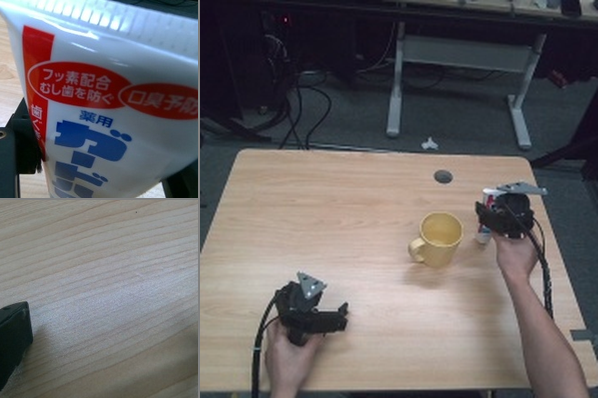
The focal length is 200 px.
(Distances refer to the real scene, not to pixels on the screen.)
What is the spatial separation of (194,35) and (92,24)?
0.071 feet

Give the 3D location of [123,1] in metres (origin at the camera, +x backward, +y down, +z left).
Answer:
(-1.667, -0.807, -0.200)

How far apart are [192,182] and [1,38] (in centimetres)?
29.9

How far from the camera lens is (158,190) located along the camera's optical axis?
0.19 metres

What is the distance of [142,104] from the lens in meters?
0.05

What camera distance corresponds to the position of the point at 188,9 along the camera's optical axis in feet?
5.59

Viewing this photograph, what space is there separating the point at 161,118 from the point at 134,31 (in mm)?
22

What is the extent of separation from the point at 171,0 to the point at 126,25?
78.53 inches

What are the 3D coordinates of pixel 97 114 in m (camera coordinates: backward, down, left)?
(-0.056, 0.004, 0.001)

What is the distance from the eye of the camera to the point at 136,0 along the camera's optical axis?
1702 mm

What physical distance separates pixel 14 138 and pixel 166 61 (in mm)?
56

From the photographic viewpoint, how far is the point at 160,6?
169.0cm

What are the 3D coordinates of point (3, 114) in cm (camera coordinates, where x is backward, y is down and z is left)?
(-20.6, 1.7, 10.5)

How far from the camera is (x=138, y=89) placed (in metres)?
0.05

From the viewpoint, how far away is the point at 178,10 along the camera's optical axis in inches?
66.22

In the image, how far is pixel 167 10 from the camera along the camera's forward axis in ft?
5.46

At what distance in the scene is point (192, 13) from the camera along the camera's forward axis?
66.13 inches
